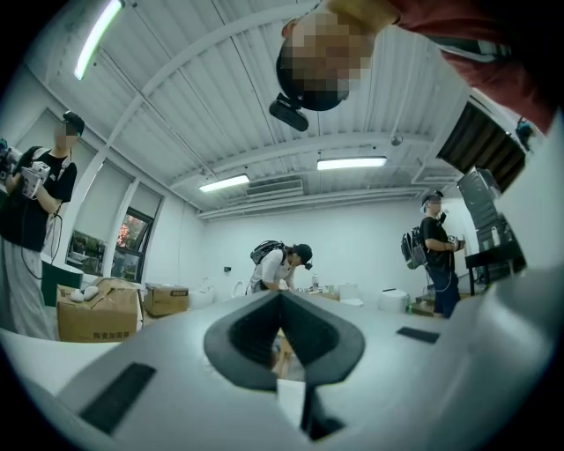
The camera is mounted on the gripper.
In this photo, does the point at 213,264 lie less than 6.3 metres from the point the shot was taken from?
Yes
Tell me the distance from the camera to the point at 190,237.
About 3.20 metres
Straight-line distance, the point at 383,200 to the point at 270,136?
About 2.95 metres
Okay, how far behind the point at 360,121 does the point at 383,200 sit?
About 1.30 metres
What distance is the point at 270,136 from the camera at?
About 1.83 metres
Depth reading at the point at 319,234?
About 2.90 metres
Work out how far the point at 385,150 is from the camera's viewpoint.
About 1.82 metres
Tell me how far it is between the point at 385,150 and the point at 213,264.
About 4.64 metres
